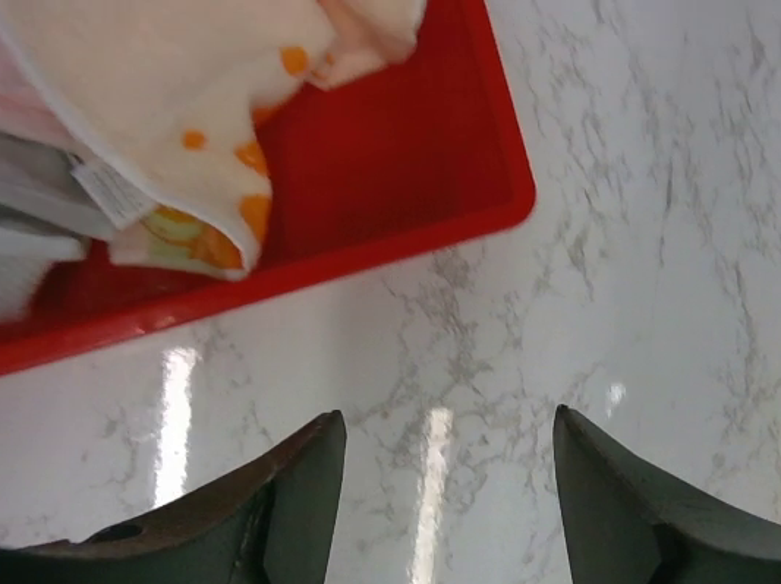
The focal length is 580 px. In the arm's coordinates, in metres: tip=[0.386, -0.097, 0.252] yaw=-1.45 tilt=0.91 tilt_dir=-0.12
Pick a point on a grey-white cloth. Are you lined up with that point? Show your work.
Grey-white cloth: at (12, 170)
Where the gripper would land if lowered vertically: (344, 379)
Gap right in the picture ≈ -0.159 m
Gap up in the picture ≈ 0.103 m
Picture right, in the arm's axes = (cos(yaw), sin(yaw)) = (cos(-1.45), sin(-1.45)) = (0.121, -0.993)
Picture up, in the arm's axes = (-sin(yaw), cos(yaw)) = (0.993, 0.121)
Move = gap right × picture right + gap up × picture up = -0.159 × (0.121, -0.993) + 0.103 × (0.993, 0.121) = (0.083, 0.170) m
Goal = tip + move = (0.386, -0.097) + (0.083, 0.170) = (0.469, 0.073) m
Length of the move = √(0.083² + 0.170²) = 0.189 m
Lined up (within 0.02 m)? 0.189 ≥ 0.02, so no
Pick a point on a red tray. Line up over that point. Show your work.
Red tray: at (402, 161)
Where the gripper would land if lowered vertically: (344, 379)
Gap right in the picture ≈ 0.038 m
Gap up in the picture ≈ 0.145 m
Picture right, in the arm's axes = (cos(yaw), sin(yaw)) = (cos(-1.45), sin(-1.45)) = (0.121, -0.993)
Picture up, in the arm's axes = (-sin(yaw), cos(yaw)) = (0.993, 0.121)
Move = gap right × picture right + gap up × picture up = 0.038 × (0.121, -0.993) + 0.145 × (0.993, 0.121) = (0.149, -0.020) m
Goal = tip + move = (0.386, -0.097) + (0.149, -0.020) = (0.535, -0.117) m
Length of the move = √(0.149² + (-0.020)²) = 0.150 m
Lined up before the move (within 0.02 m)? 0.150 ≥ 0.02, so no
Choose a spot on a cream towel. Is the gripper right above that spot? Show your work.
Cream towel: at (164, 103)
Where the gripper would land if lowered vertically: (344, 379)
Gap right in the picture ≈ -0.092 m
Gap up in the picture ≈ 0.135 m
Picture right, in the arm's axes = (cos(yaw), sin(yaw)) = (cos(-1.45), sin(-1.45)) = (0.121, -0.993)
Picture up, in the arm's axes = (-sin(yaw), cos(yaw)) = (0.993, 0.121)
Move = gap right × picture right + gap up × picture up = -0.092 × (0.121, -0.993) + 0.135 × (0.993, 0.121) = (0.123, 0.108) m
Goal = tip + move = (0.386, -0.097) + (0.123, 0.108) = (0.509, 0.011) m
Length of the move = √(0.123² + 0.108²) = 0.164 m
Lined up (within 0.02 m)? 0.164 ≥ 0.02, so no
